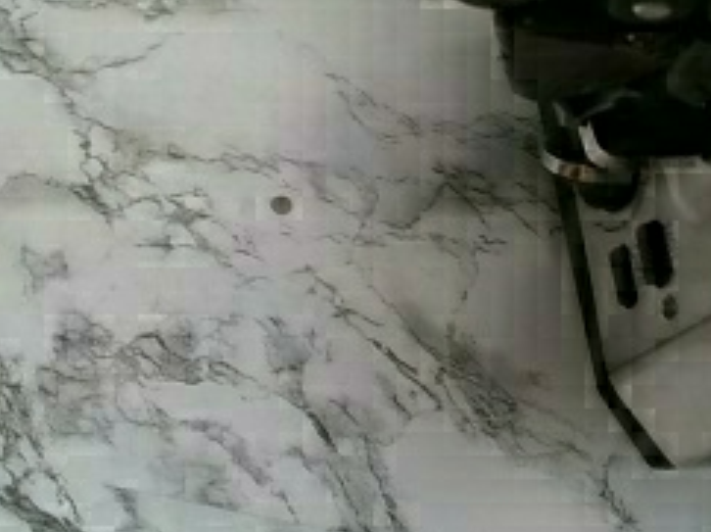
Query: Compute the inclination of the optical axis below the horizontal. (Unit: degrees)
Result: 66
